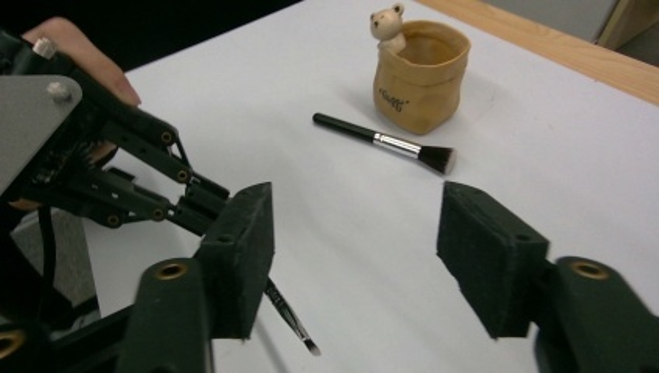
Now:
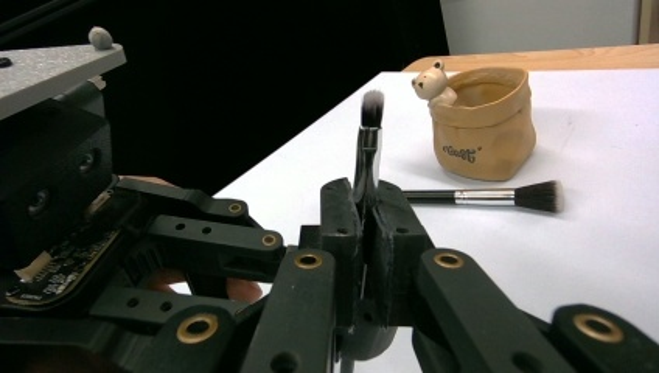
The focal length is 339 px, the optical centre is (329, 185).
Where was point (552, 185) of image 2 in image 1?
[448, 152]
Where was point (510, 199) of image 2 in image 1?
[415, 153]
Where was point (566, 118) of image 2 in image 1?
[491, 94]
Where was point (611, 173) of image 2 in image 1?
[497, 154]
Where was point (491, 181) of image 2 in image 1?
[409, 131]
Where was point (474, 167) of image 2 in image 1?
[399, 115]
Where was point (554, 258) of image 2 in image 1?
[425, 210]
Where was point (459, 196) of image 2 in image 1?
[378, 138]
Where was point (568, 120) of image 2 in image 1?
[492, 96]
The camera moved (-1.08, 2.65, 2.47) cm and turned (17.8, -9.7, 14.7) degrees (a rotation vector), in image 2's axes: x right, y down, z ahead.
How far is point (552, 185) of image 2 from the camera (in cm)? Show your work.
In image 1: (448, 152)
Lens distortion: small
Without the rotation = (448, 152) rotated by (-17.8, 9.7, -14.7) degrees = (518, 219)
Disparity in x = 518 − 552 = -34 px
Pixels from centre = 518 − 329 = 189 px
Depth = (focal length × move right − pixels from centre × move ahead) / disparity = (339 × (-1.08) − 189 × 2.47) / (-34) = (-366.12 − 466.83) / (-34) = -832.95 / (-34) = 24.5 cm
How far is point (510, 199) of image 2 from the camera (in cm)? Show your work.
In image 1: (415, 153)
Lens distortion: small
Without the rotation = (415, 153) rotated by (-17.8, 9.7, -14.7) degrees = (482, 230)
Disparity in y = 230 − 199 = 31 px
Pixels from centre = 230 − 185 = 45 px
Depth = (focal length × move down − pixels from centre × move ahead) / disparity = (339 × 2.65 − 45 × 2.47) / 31 = (898.35 − 111.15) / 31 = 787.2 / 31 = 25.4 cm
